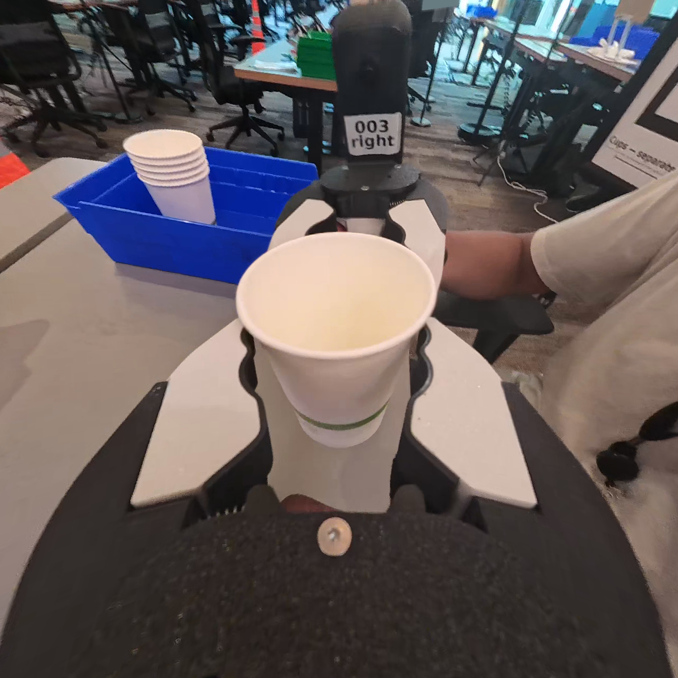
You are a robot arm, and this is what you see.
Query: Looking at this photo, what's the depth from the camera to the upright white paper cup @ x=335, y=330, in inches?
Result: 6.3 inches
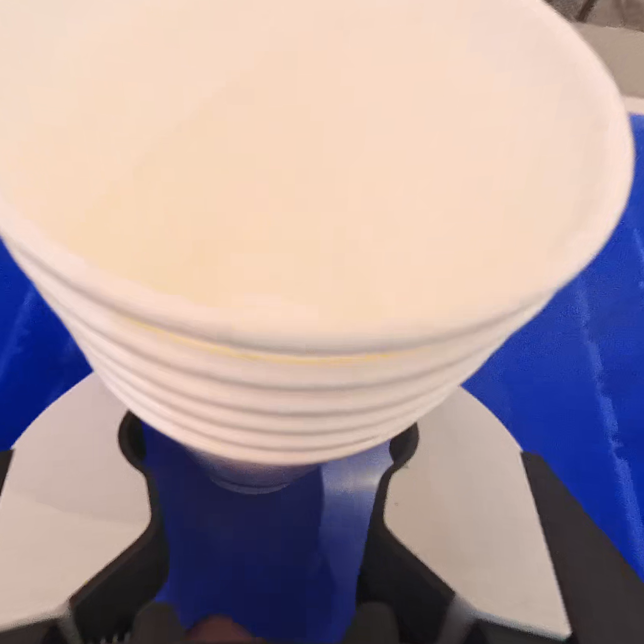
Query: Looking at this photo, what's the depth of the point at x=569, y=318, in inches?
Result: 7.4 inches
